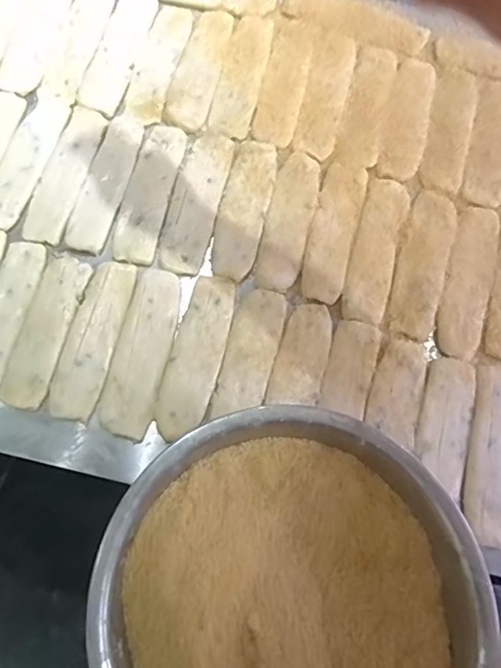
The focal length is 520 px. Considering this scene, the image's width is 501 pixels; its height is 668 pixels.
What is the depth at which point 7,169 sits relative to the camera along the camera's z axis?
0.630m

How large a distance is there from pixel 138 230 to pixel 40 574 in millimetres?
1066

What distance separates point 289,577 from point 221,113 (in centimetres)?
55.5

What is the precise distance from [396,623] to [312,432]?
0.182m

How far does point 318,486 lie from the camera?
0.505 meters

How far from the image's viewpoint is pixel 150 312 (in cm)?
58.7

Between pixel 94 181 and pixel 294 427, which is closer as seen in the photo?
pixel 294 427

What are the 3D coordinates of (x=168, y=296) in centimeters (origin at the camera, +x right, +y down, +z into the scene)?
(-9.5, -4.3, 59.9)

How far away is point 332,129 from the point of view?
0.679 meters

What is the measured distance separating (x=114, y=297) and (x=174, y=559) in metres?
0.295

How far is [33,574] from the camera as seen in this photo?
127.5cm

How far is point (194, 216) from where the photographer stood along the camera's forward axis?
24.76 inches

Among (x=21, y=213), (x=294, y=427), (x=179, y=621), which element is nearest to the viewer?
(x=179, y=621)

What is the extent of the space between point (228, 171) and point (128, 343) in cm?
25.1

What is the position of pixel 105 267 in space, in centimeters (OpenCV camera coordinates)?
(-17.0, -7.8, 60.3)

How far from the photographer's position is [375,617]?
18.41 inches

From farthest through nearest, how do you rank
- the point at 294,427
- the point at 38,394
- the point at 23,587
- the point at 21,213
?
the point at 23,587 > the point at 21,213 > the point at 38,394 > the point at 294,427

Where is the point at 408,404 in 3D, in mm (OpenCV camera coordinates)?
(178, 80, 589)

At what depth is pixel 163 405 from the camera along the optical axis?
1.829ft

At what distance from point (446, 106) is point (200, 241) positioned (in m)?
0.379

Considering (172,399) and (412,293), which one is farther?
(412,293)

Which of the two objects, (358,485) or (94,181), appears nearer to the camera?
(358,485)

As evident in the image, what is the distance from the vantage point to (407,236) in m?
0.644
